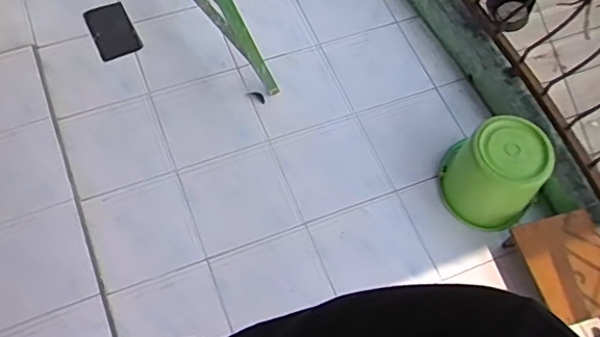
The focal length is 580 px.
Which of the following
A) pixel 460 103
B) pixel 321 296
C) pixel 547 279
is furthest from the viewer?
pixel 460 103

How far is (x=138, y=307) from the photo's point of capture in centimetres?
150.5

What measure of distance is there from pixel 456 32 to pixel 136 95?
3.297ft

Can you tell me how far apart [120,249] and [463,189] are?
936mm

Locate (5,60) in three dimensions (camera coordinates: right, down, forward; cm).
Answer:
(-95.5, -35.0, 187.9)

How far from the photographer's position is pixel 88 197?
165.6 centimetres

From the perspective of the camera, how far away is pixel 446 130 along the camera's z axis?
5.486ft

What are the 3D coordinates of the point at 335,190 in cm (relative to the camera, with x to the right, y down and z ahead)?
(10.9, 6.8, 176.0)

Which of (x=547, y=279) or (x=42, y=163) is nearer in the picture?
(x=547, y=279)

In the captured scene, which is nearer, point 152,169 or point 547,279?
point 547,279

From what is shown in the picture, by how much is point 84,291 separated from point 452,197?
38.71 inches

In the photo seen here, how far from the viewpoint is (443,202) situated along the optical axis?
1558 millimetres

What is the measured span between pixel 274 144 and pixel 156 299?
577mm

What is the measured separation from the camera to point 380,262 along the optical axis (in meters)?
1.56

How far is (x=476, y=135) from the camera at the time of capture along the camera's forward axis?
1.39m

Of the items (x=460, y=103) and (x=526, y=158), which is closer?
(x=526, y=158)

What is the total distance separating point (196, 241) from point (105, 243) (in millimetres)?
259

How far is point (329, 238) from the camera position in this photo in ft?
5.18

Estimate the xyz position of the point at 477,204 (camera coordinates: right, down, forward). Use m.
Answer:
(0.452, 0.092, 1.475)

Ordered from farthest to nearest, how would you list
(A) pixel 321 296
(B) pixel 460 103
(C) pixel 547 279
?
(B) pixel 460 103, (A) pixel 321 296, (C) pixel 547 279

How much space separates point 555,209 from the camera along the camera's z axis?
1468 millimetres

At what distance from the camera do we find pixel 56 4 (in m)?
2.03

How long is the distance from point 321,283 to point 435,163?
48.2 centimetres
